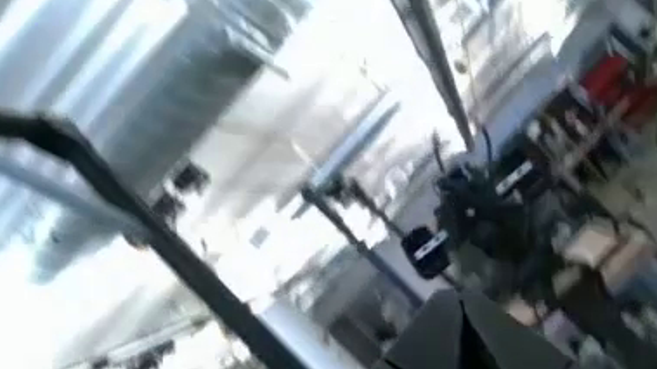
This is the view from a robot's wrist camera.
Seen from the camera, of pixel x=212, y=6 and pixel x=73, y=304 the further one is pixel x=73, y=304.
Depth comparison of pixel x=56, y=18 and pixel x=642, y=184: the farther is pixel x=642, y=184.
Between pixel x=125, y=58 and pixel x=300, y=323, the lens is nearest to pixel x=125, y=58.
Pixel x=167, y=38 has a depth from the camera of 247 cm.
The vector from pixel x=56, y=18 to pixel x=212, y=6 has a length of 60 cm.
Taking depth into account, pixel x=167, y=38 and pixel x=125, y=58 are 18 cm apart.
